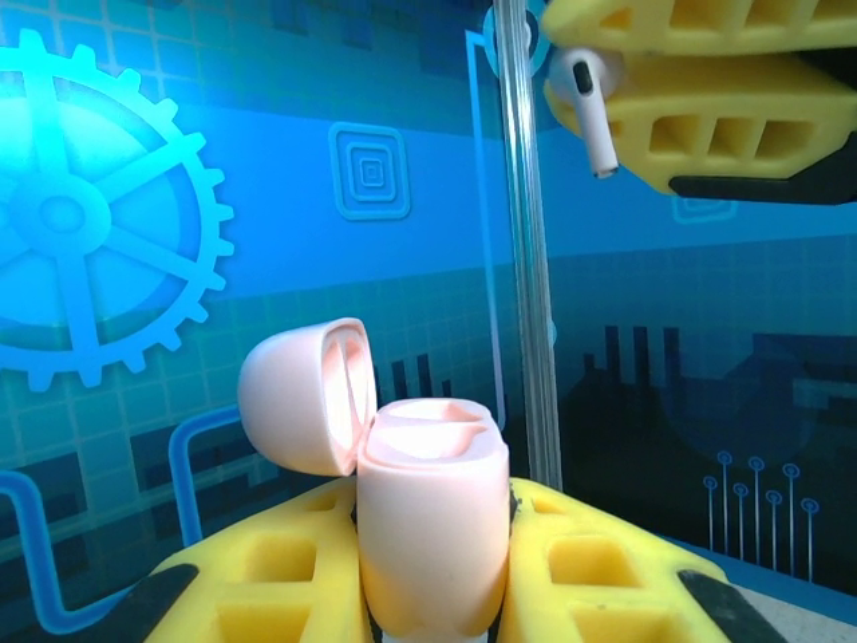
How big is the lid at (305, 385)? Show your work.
Real size ~ 2.0 cm
Opposite edges: (298, 330), (318, 474)
Size in the image = sqrt((318 - 298)**2 + (474 - 330)**2) = 145 px
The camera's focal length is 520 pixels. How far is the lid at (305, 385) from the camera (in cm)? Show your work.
Distance = focal length * real size / size in the image = 520 * 2.0 / 145 = 7.2 cm
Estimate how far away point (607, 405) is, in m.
0.786
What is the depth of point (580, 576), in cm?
6.7
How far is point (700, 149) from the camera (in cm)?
11.8
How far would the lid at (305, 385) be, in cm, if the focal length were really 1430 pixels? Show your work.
Distance = focal length * real size / size in the image = 1430 * 2.0 / 145 = 19.7 cm
